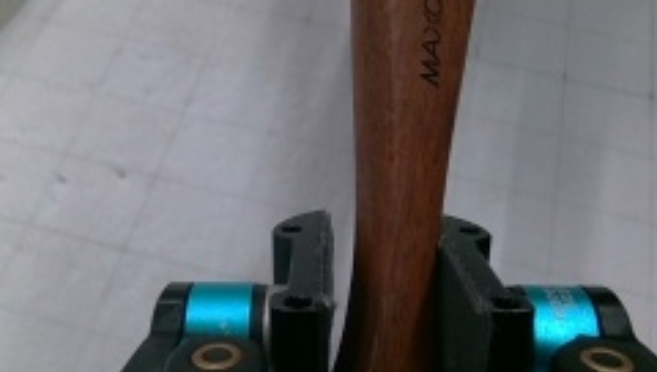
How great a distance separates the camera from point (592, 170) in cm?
15.2

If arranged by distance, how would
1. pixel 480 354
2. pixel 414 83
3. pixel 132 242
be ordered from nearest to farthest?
pixel 480 354, pixel 414 83, pixel 132 242

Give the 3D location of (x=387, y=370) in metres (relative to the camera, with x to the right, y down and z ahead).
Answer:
(0.008, 0.026, 0.080)

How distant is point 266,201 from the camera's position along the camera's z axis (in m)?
0.14

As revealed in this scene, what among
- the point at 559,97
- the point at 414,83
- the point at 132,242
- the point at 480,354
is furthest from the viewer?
the point at 559,97

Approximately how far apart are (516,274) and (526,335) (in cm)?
7.3

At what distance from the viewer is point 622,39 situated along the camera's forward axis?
0.574 ft

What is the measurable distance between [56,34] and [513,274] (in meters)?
0.14

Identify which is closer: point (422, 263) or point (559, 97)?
point (422, 263)

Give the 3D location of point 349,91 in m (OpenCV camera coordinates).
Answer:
(0.005, -0.025, 0.160)

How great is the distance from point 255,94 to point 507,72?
0.226ft

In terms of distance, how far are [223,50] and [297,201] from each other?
5.1cm

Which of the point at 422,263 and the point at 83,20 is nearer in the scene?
the point at 422,263

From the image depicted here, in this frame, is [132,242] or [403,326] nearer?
[403,326]

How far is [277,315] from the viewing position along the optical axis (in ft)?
0.23

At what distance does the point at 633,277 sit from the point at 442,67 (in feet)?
0.27

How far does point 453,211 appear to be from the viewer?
0.472 feet

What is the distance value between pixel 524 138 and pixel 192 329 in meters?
0.11

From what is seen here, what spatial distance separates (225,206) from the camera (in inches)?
5.57

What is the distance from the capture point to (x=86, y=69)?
6.29 inches

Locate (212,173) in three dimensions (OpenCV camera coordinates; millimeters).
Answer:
(-28, -3, 146)

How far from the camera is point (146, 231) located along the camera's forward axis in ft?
0.45

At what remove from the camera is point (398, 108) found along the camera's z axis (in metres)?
0.09
